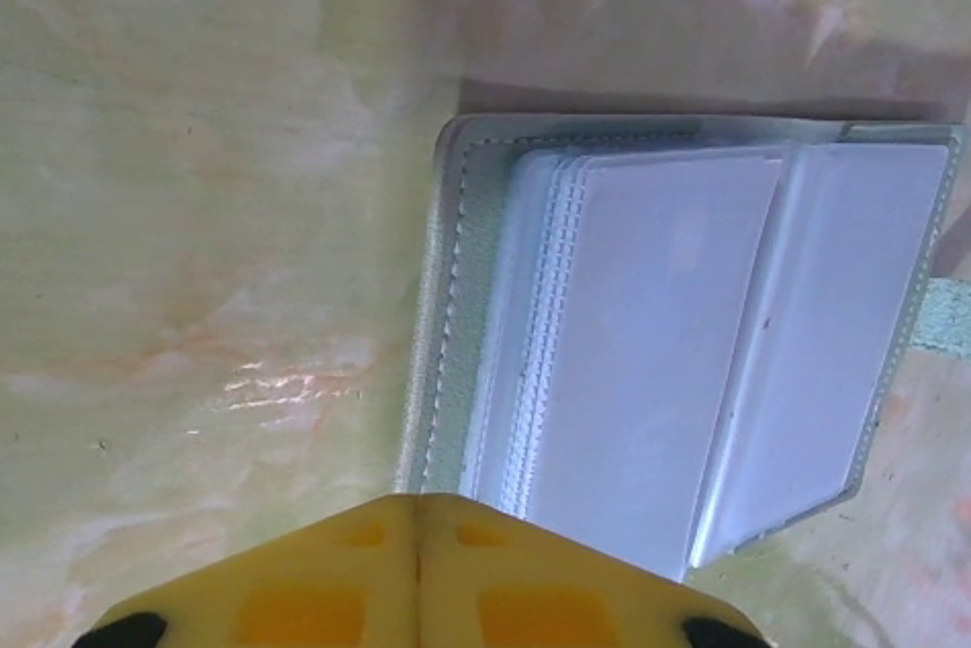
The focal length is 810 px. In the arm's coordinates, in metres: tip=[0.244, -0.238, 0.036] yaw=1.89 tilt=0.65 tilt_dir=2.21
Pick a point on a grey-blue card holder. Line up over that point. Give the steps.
Grey-blue card holder: at (687, 328)
Where the gripper would land: (320, 398)
Offset right in the image ≈ 0.068 m
Offset up in the image ≈ -0.002 m
Image right, in the arm's axes = (cos(yaw), sin(yaw)) = (cos(1.89), sin(1.89)) = (-0.314, 0.949)
Image up, in the arm's axes = (-sin(yaw), cos(yaw)) = (-0.949, -0.314)
Move = offset right * image right + offset up * image up = 0.068 * (-0.314, 0.949) + (-0.002) * (-0.949, -0.314) = (-0.019, 0.065) m
Goal = tip + move = (0.244, -0.238) + (-0.019, 0.065) = (0.225, -0.173) m
Length of the move = sqrt((-0.019)^2 + 0.065^2) = 0.068 m
Lined up before the move (within 0.02 m)? 0.068 >= 0.02, so no
